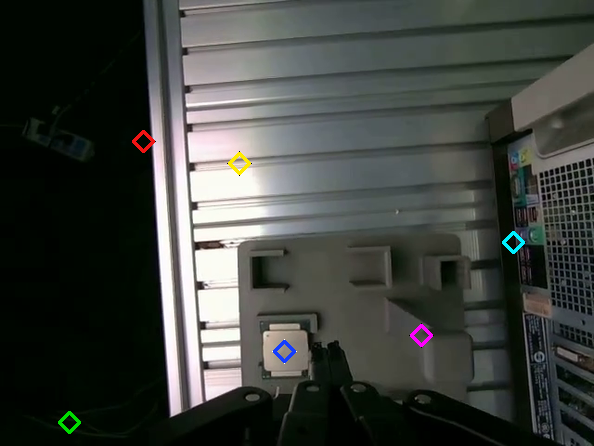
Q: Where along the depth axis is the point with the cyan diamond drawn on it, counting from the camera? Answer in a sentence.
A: The picture puts the point with the cyan diamond drawn on it at a depth of 34.4 cm.
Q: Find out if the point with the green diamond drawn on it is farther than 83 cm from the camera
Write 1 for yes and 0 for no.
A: 1
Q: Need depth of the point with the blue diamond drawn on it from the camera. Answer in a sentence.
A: From where the picture was taken, the point with the blue diamond drawn on it is about 34.4 cm away.
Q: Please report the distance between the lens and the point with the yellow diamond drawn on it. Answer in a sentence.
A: The camera is separated from the point with the yellow diamond drawn on it by 37.1 cm.
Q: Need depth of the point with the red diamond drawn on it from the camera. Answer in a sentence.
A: The distance from the camera to the point with the red diamond drawn on it is 120.1 cm.
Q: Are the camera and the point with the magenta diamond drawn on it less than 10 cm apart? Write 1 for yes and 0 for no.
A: 0
